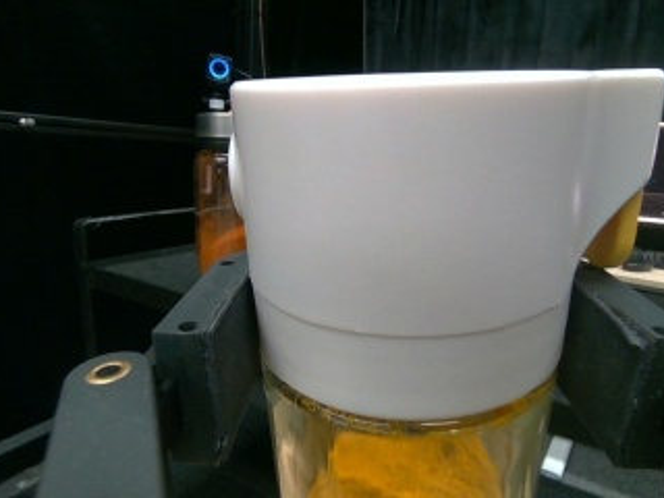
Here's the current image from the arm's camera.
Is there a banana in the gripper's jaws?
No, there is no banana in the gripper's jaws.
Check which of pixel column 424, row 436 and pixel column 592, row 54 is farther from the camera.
pixel column 592, row 54
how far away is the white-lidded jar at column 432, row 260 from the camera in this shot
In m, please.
0.06
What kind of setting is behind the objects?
The background is a dark, mostly black area with what look like dark curtains.
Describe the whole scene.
A clear container with a large white top and yellow-orange contents sits between two dark gripper jaws. Behind it on the left is another clear container with orange contents and a grey lid, and a small black device with a glowing blue ring. The background is mostly black, with dark curtain-like folds at the upper right.
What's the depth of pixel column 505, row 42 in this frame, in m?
2.43
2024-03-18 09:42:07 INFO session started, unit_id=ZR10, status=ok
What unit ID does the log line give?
The unit ID is ZR10.
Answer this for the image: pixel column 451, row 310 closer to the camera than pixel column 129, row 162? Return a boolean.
True
